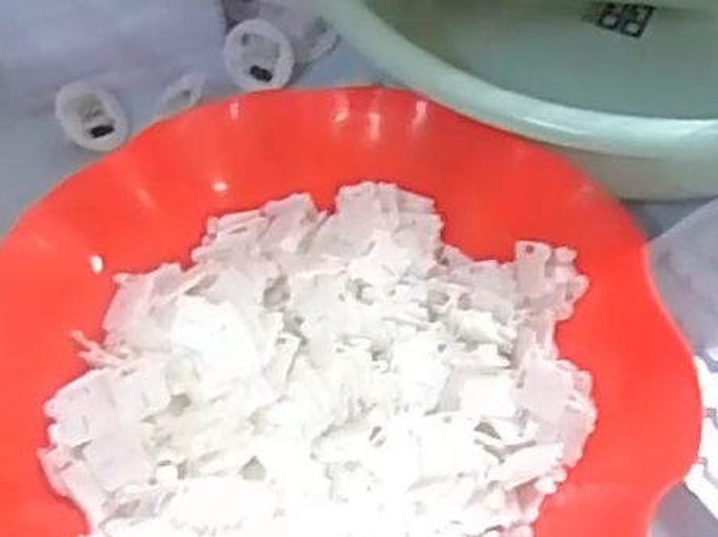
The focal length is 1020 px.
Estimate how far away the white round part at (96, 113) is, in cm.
44.4
